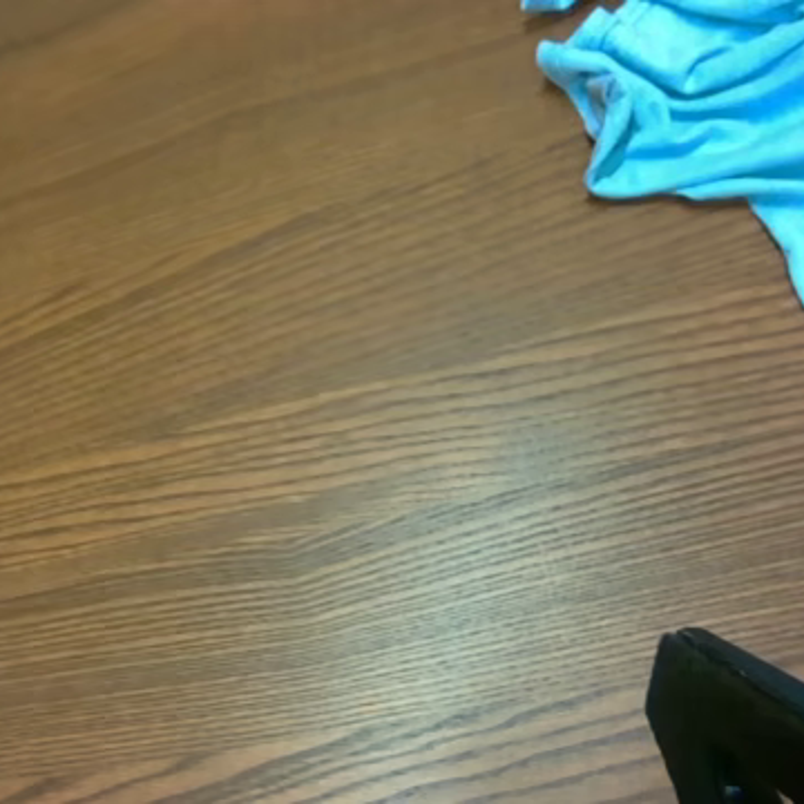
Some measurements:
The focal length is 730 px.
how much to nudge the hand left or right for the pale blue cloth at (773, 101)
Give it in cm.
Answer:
22.9 centimeters right
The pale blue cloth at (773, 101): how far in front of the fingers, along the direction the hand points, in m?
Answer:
0.319 meters
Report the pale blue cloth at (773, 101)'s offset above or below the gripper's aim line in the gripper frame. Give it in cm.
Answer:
5.7 centimeters up
